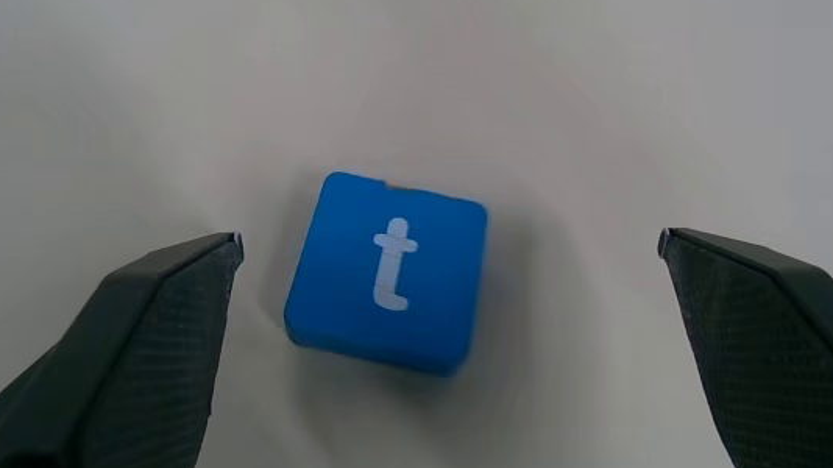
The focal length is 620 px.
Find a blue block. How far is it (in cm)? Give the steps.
Location: (386, 287)
Edges: (301, 254), (477, 292)
Apparent size = √((477 - 301)² + (292 - 254)²) = 180 px
Actual size ≈ 3.3 cm
Distance from the camera = focal length · actual size / apparent size = 620 · 3.3 / 180 = 11.4 cm
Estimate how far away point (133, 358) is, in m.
0.064
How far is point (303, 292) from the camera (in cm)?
11.1
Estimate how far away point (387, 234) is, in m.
0.119
